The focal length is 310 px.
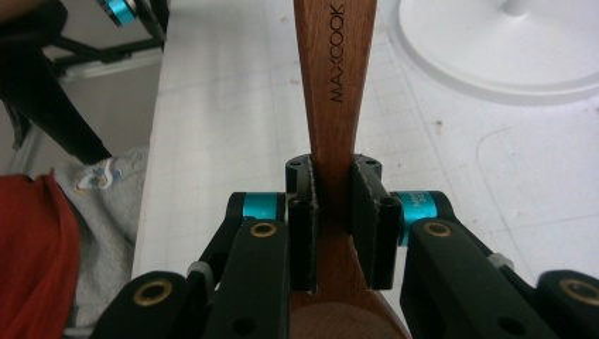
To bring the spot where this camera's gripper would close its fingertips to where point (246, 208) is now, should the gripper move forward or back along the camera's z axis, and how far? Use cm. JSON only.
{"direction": "back", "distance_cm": 2.6}

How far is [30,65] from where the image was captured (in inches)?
14.97

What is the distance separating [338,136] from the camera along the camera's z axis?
0.09 metres

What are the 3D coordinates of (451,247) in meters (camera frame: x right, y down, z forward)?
(0.032, 0.016, 0.063)

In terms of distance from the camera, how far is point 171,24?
0.37m

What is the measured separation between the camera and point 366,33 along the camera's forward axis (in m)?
0.08

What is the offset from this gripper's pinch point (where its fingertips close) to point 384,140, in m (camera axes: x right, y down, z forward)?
(0.060, -0.032, 0.135)

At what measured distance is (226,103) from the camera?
0.968 ft

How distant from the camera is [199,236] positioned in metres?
0.23

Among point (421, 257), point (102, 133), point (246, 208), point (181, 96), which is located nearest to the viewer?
point (421, 257)

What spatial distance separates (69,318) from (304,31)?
0.35 metres

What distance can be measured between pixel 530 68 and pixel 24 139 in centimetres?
165.8

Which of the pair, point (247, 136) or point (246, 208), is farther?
point (247, 136)

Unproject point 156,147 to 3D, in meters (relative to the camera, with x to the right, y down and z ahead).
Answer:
(-0.133, -0.021, 0.284)

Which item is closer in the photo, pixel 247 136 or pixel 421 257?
pixel 421 257

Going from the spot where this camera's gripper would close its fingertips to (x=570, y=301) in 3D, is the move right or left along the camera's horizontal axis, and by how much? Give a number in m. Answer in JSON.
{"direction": "right", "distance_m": 0.035}

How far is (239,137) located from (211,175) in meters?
0.04

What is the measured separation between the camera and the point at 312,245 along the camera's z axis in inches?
3.01

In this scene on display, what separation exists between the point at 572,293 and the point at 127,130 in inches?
53.48

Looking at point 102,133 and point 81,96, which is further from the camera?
point 81,96

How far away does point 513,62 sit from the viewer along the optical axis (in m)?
0.25

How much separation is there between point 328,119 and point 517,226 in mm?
185

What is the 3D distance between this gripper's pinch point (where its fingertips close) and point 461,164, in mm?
161

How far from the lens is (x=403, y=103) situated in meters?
0.26

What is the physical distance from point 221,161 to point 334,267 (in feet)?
0.60

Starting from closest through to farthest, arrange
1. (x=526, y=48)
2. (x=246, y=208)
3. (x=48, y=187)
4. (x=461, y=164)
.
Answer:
(x=246, y=208)
(x=461, y=164)
(x=526, y=48)
(x=48, y=187)

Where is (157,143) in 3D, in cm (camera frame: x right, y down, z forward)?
(-13.2, -2.5, 28.5)
